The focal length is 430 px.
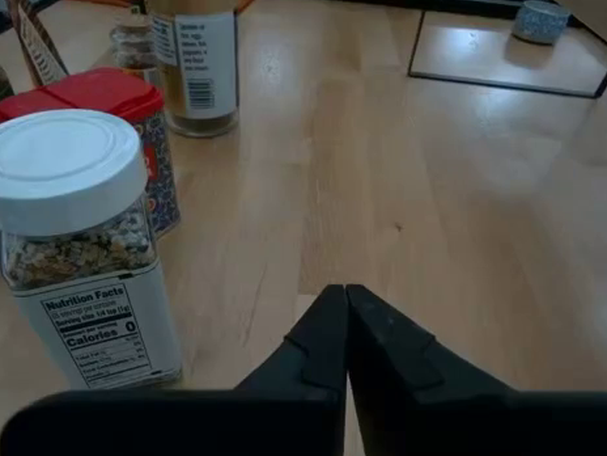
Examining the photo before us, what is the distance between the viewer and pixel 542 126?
38.7cm

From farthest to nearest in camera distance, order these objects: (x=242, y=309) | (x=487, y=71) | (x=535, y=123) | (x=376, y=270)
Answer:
(x=487, y=71) > (x=535, y=123) > (x=376, y=270) > (x=242, y=309)

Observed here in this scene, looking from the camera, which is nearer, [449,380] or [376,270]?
[449,380]

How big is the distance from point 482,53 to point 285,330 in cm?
46.6

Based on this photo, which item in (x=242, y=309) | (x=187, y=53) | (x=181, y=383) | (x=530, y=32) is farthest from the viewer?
(x=530, y=32)

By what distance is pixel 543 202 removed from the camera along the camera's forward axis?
299mm

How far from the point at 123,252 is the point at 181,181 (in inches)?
6.49

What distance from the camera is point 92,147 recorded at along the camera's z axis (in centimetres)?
11.7

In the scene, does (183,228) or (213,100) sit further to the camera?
(213,100)

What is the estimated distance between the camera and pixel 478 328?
0.703 ft

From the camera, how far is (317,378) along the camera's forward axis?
0.060 metres

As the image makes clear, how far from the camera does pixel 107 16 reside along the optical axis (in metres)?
0.493

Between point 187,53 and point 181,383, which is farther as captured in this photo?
point 187,53

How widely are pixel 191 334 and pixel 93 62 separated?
12.73 inches

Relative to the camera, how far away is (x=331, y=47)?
18.90 inches

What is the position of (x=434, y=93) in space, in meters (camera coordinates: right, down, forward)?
(0.129, -0.131, 0.416)

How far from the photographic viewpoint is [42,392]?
171 millimetres

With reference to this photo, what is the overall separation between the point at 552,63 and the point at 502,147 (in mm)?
252

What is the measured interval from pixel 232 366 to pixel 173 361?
0.029 metres

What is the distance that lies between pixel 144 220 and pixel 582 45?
0.673m

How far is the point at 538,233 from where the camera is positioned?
27.3 cm

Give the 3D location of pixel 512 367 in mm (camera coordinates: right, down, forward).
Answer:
(98, 66, 199)

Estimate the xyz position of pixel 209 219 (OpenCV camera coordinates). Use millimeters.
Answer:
(-56, -5, 255)
